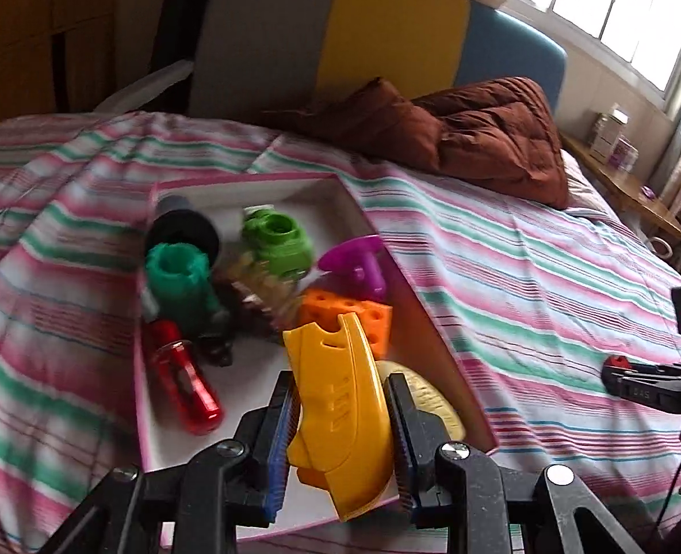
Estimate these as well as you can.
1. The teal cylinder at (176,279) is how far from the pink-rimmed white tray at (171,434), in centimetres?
Best guess: 8.9 cm.
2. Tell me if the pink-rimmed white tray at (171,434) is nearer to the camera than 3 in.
Nope
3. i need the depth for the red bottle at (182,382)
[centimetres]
That's 17.1 cm.
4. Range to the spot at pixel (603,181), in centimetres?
It's 87.0 cm away.
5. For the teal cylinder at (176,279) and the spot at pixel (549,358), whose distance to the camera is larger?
That would be the spot at pixel (549,358).
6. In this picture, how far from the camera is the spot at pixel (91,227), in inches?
11.0 in, roughly.
